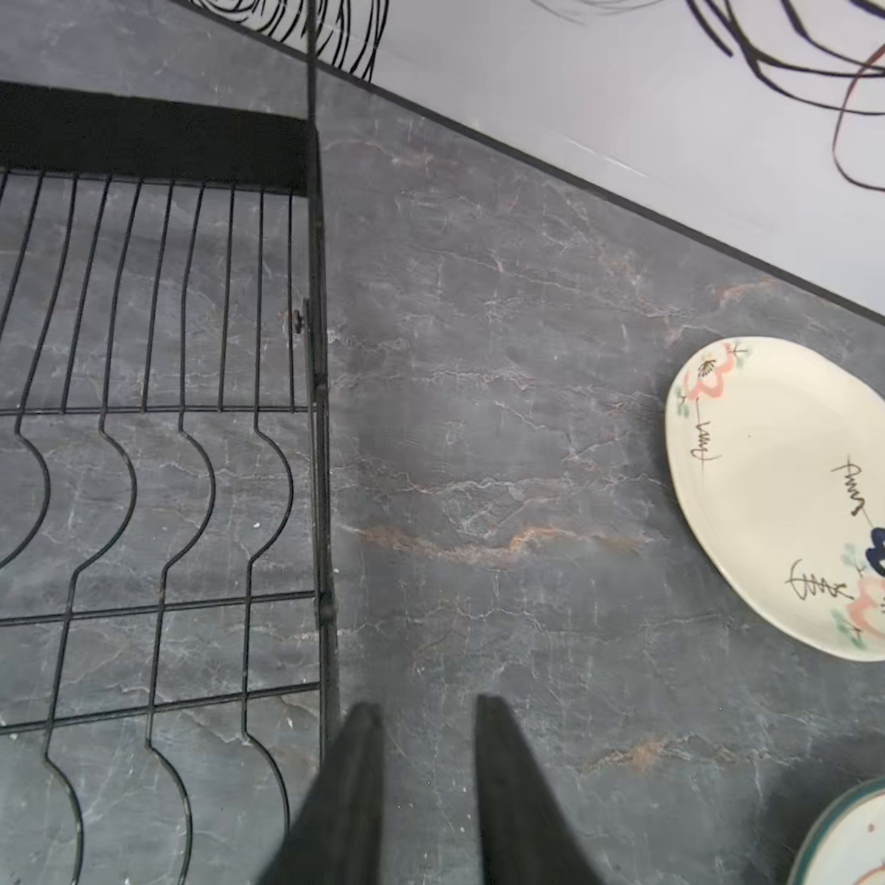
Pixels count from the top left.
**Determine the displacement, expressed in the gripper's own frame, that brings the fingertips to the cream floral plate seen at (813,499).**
10.0 in right, then 3.5 in down, then 8.1 in forward

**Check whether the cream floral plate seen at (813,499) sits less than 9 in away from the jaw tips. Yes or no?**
no

